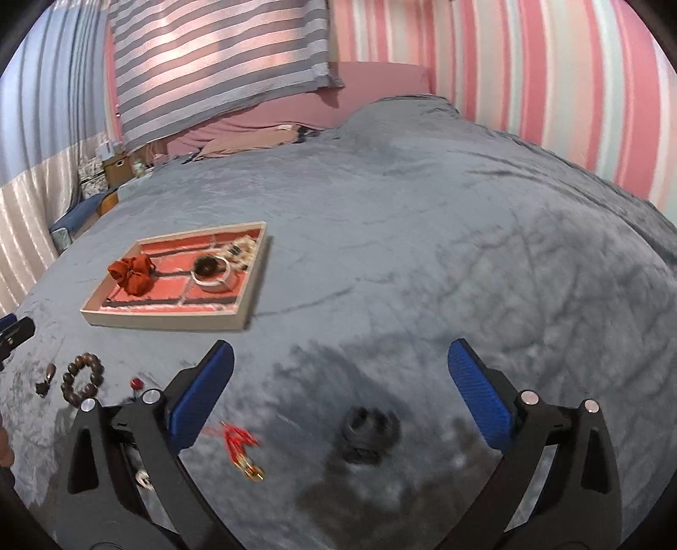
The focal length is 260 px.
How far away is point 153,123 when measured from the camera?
4.526 ft

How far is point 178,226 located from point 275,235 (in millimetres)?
312

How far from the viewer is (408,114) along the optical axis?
1.226 meters

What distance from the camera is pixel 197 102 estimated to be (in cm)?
137.5

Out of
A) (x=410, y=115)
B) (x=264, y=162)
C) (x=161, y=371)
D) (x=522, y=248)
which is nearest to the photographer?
(x=161, y=371)

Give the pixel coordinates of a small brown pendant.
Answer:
[47, 376]

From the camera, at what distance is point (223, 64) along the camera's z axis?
1.256m

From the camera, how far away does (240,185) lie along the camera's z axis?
2.613ft

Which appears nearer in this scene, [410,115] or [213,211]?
[213,211]

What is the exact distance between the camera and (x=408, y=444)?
186mm

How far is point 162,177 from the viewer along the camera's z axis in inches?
43.20

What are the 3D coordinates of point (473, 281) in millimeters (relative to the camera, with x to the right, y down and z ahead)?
(168, 15, 293)

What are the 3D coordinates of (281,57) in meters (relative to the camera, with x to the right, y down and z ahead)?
(-0.383, -1.422, 1.296)

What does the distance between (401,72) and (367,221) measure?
1665 millimetres

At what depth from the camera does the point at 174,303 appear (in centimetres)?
35.1

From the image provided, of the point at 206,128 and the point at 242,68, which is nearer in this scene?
the point at 242,68

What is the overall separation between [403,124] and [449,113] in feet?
1.354

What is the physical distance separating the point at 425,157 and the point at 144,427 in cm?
67.9
